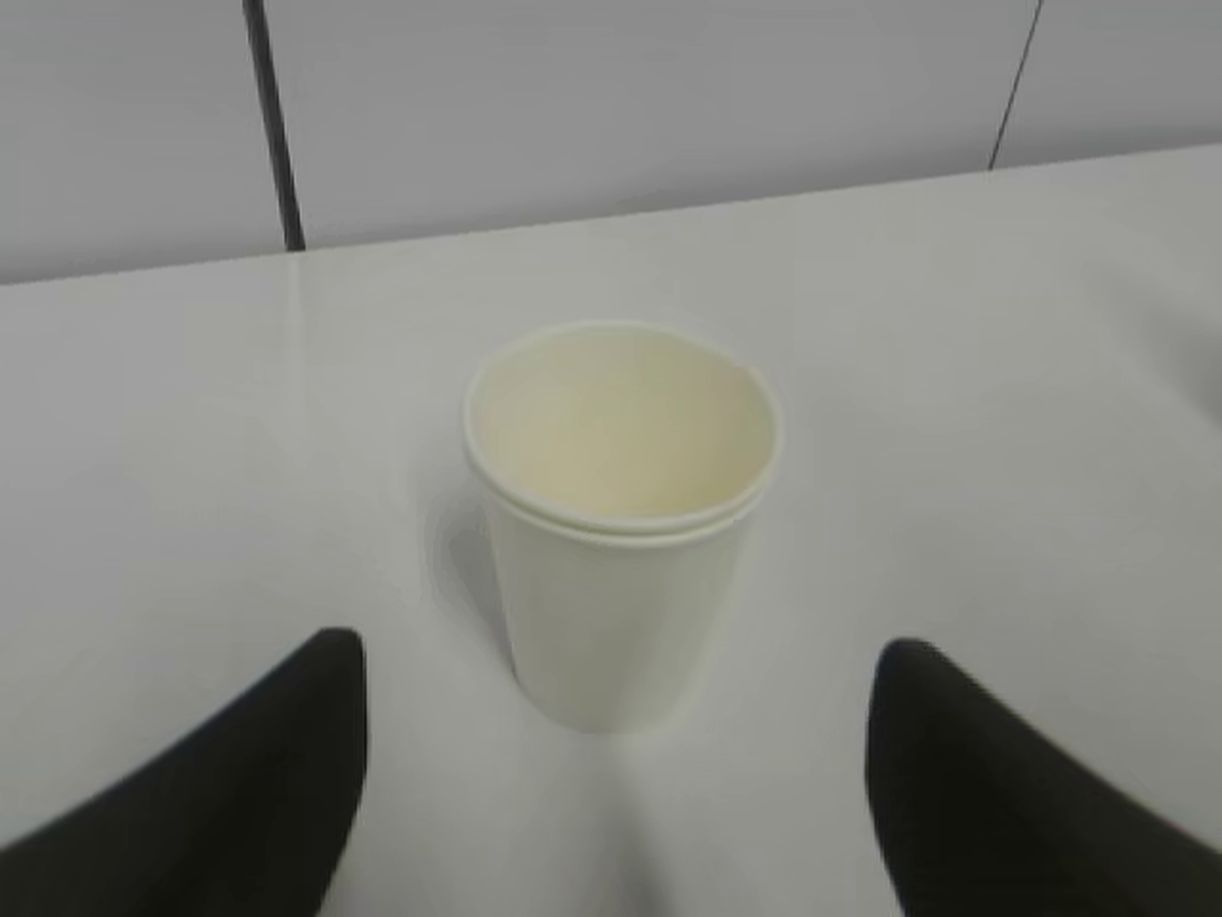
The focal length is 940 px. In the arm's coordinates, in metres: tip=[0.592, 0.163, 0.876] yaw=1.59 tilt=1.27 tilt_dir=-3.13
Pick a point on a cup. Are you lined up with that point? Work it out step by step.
Cup: at (625, 444)
Spot straight below the gripper: below the image
Gap right in the image: about 0.001 m
Gap up in the image: about 0.128 m
Image right, in the arm's axes = (cos(yaw), sin(yaw)) = (cos(1.59), sin(1.59)) = (-0.019, 1.000)
Image up, in the arm's axes = (-sin(yaw), cos(yaw)) = (-1.000, -0.019)
Move = gap right * image right + gap up * image up = 0.001 * (-0.019, 1.000) + 0.128 * (-1.000, -0.019) = (-0.128, -0.001) m
Target = tip + move = (0.592, 0.163) + (-0.128, -0.001) = (0.464, 0.162) m
Distance to move = sqrt((-0.128)^2 + (-0.001)^2) = 0.128 m
Lined up (within 0.02 m)? 0.128 >= 0.02, so no
